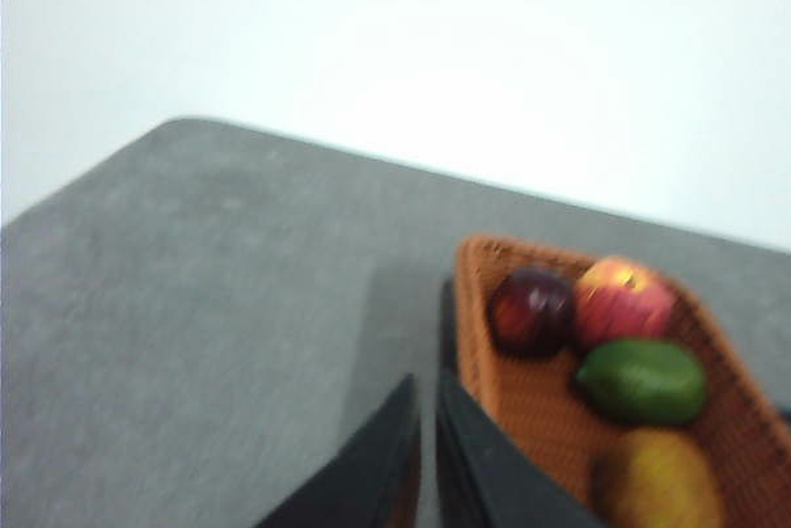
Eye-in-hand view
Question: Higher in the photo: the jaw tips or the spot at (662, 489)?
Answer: the jaw tips

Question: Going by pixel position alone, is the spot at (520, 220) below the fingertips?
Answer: no

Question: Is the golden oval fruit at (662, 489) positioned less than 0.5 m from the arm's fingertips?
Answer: yes

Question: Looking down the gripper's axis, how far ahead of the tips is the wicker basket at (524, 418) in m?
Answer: 0.210 m

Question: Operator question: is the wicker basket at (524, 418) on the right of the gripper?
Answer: yes

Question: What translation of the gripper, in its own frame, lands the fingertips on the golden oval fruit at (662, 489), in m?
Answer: 0.112 m right, 0.141 m down, 0.126 m forward

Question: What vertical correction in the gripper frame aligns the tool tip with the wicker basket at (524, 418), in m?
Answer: 0.163 m down

